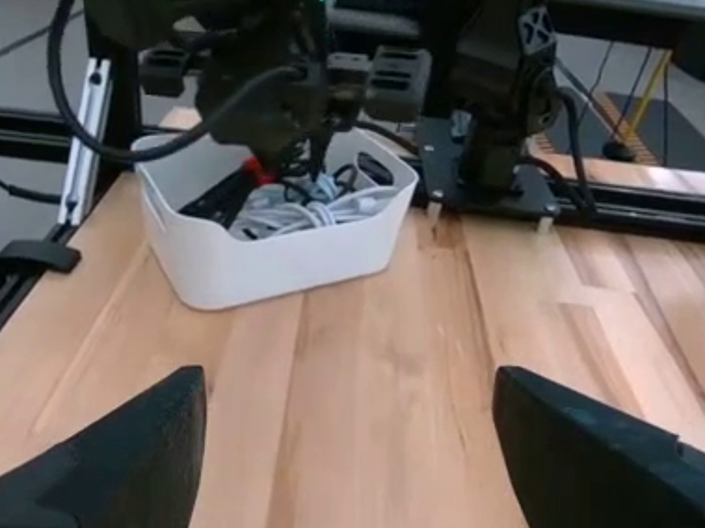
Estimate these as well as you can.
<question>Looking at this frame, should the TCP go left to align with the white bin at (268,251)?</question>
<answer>yep</answer>
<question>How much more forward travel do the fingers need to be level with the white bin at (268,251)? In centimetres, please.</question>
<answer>30.7 centimetres from the fingertips.</answer>
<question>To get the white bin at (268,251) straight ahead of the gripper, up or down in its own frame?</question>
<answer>Move down.</answer>
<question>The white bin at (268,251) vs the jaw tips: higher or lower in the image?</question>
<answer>The white bin at (268,251) is higher in the image.</answer>
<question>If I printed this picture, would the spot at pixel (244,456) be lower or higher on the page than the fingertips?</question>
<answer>In the picture, the spot at pixel (244,456) appears lower than the fingertips.</answer>
